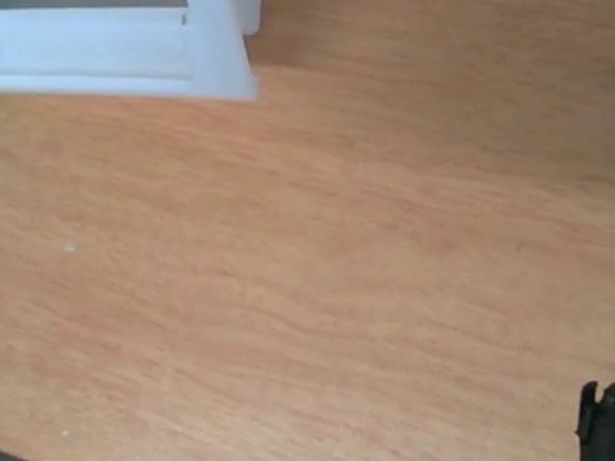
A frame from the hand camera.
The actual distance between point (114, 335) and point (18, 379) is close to 4.0 centimeters.
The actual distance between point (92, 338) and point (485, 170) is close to 13.5 centimeters.
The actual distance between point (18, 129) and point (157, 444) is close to 11.7 centimeters.
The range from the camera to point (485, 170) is 21.7 centimeters.
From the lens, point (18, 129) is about 26.2 centimeters away.
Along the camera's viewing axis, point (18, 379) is 25.8 centimeters out.
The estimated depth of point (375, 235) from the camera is 22.5 centimeters.
